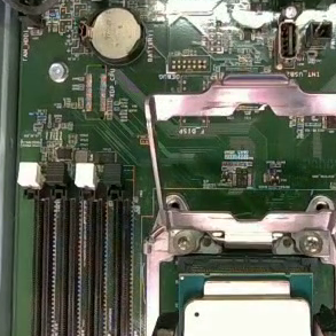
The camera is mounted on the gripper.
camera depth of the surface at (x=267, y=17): 17.0 centimeters
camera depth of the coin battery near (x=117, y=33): 17.2 centimeters
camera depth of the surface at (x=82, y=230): 17.8 centimeters
